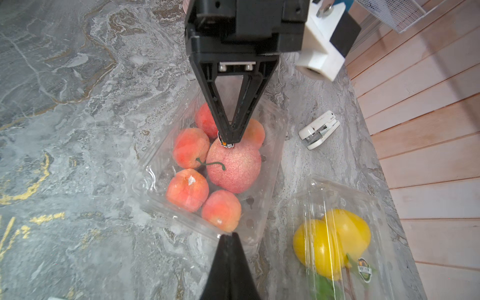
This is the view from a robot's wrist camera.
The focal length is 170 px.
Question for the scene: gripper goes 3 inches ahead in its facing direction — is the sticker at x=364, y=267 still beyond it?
no
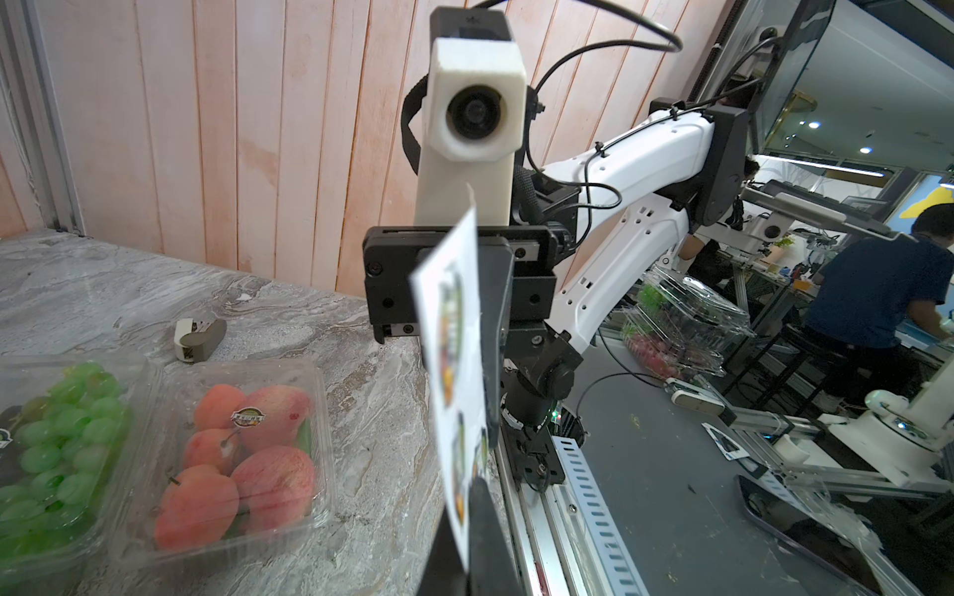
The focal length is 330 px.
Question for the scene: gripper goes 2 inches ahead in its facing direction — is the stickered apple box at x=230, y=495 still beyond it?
yes
